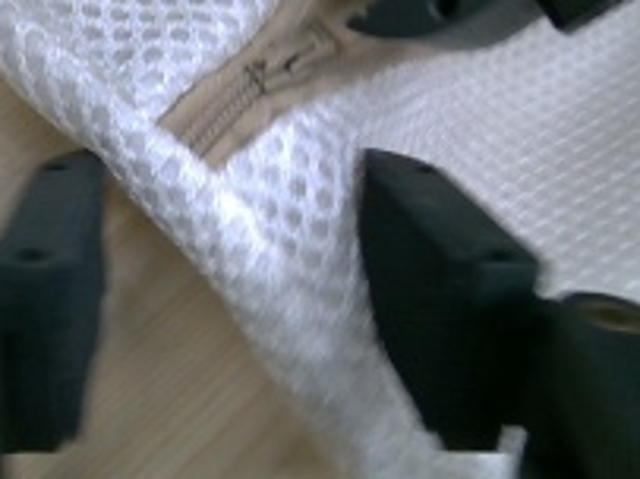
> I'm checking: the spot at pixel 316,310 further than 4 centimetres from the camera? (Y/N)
Y
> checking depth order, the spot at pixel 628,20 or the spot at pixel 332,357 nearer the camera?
The spot at pixel 332,357 is nearer the lens.
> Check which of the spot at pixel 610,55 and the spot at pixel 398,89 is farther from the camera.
Farther: the spot at pixel 610,55
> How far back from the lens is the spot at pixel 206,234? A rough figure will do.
Approximately 9 centimetres.
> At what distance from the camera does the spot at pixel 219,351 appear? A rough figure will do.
12 centimetres, roughly.
